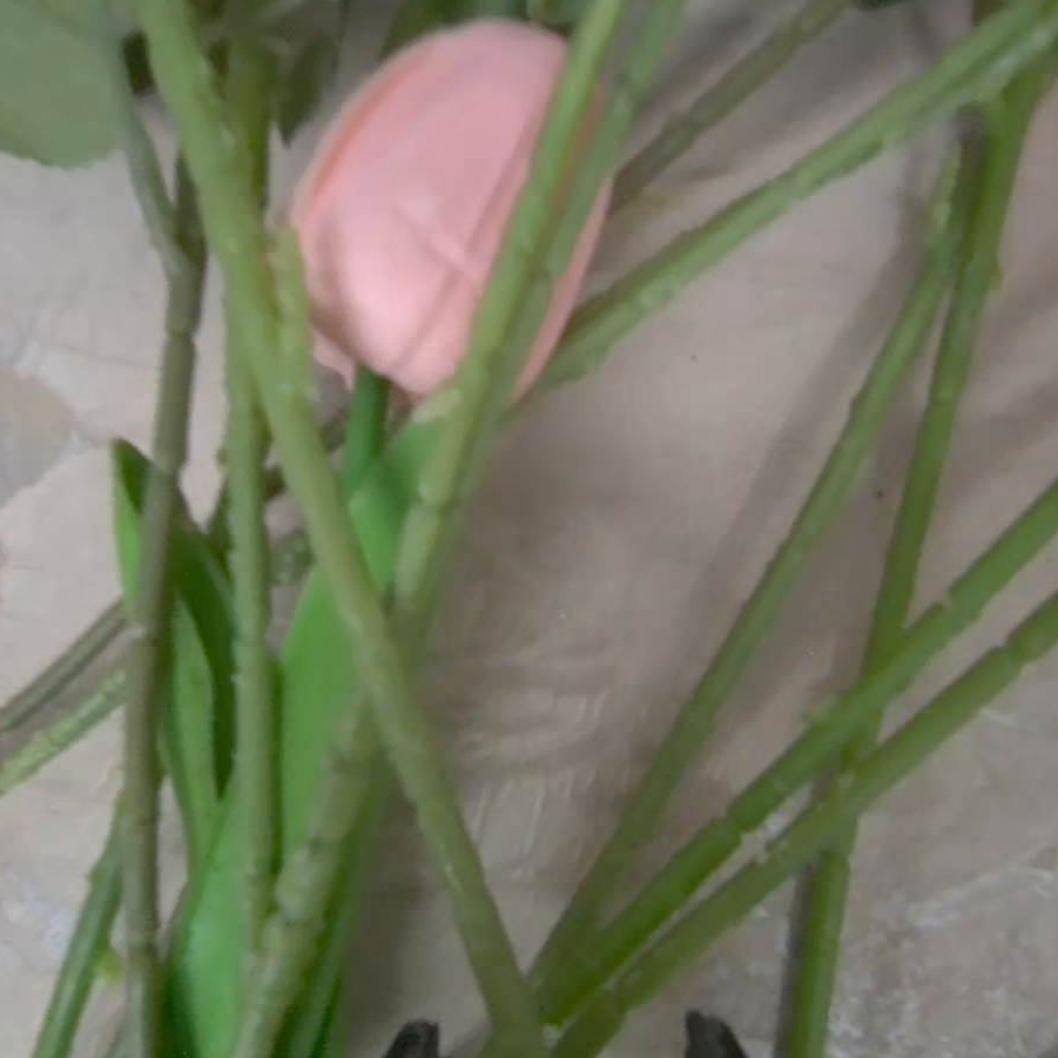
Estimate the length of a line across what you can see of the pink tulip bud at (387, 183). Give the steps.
Physical size ≈ 2.2 cm
Opposite edges: (314, 157), (506, 226)
Size in the image = sqrt((506 - 314)^2 + (226 - 157)^2) = 204 px
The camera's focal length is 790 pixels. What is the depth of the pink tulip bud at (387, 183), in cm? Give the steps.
Depth = focal length * physical size / size in the image = 790 * 2.2 / 204 = 8.5 cm
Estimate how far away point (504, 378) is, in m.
0.085
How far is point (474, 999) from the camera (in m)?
0.125
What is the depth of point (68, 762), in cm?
13.3
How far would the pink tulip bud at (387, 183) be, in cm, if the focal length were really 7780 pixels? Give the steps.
Depth = focal length * physical size / size in the image = 7780 * 2.2 / 204 = 83.9 cm
